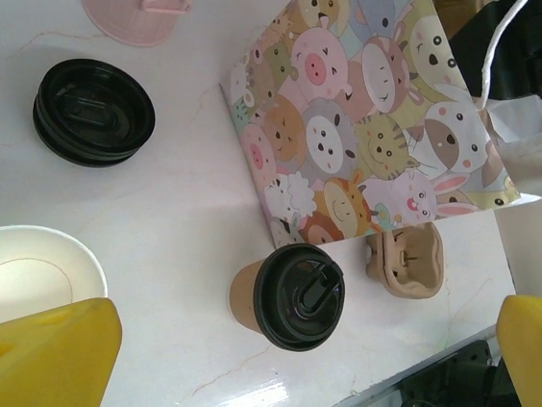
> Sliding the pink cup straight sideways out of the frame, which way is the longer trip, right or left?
right
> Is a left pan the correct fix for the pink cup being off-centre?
yes
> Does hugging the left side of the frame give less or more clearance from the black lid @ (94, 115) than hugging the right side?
less
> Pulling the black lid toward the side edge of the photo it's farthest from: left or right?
right
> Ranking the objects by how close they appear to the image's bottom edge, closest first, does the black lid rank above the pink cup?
yes
